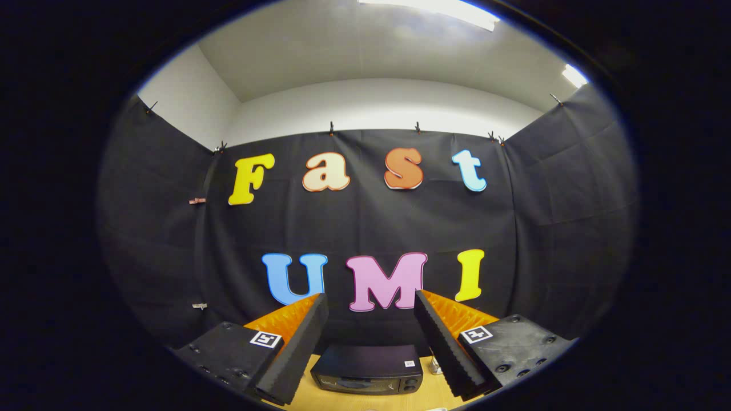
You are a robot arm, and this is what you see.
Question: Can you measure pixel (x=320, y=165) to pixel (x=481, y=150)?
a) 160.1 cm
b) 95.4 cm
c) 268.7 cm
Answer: b

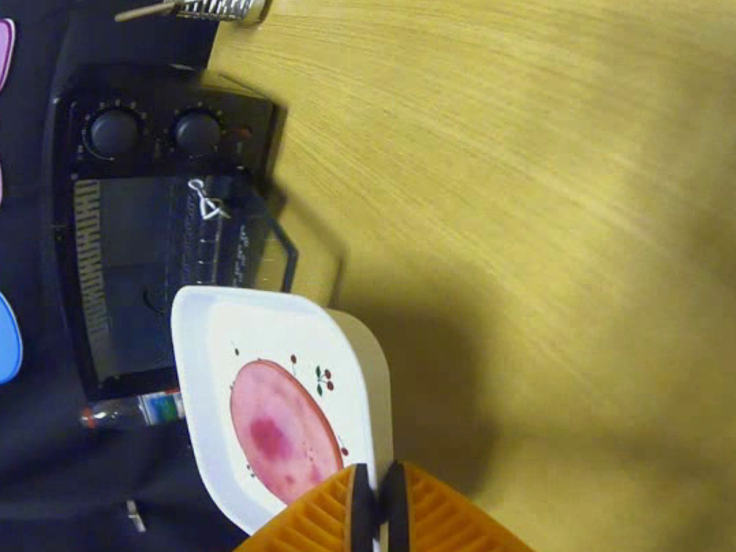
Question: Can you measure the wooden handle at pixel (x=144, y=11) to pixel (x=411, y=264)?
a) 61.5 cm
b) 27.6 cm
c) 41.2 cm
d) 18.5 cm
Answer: c

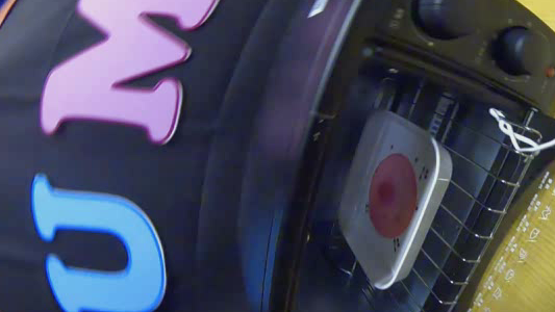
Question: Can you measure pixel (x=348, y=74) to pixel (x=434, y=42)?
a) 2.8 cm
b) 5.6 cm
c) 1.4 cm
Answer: b

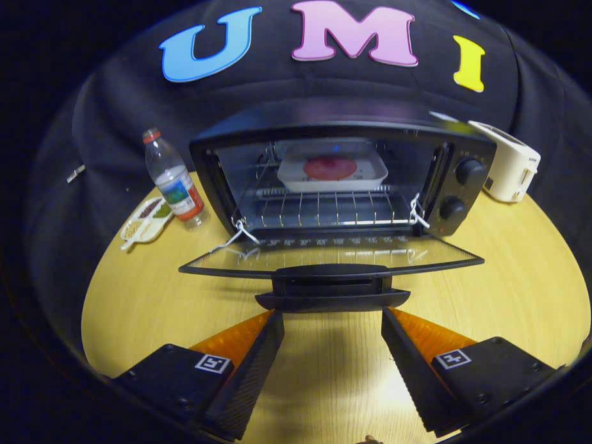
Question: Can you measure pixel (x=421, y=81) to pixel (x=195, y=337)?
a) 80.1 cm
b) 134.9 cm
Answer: a

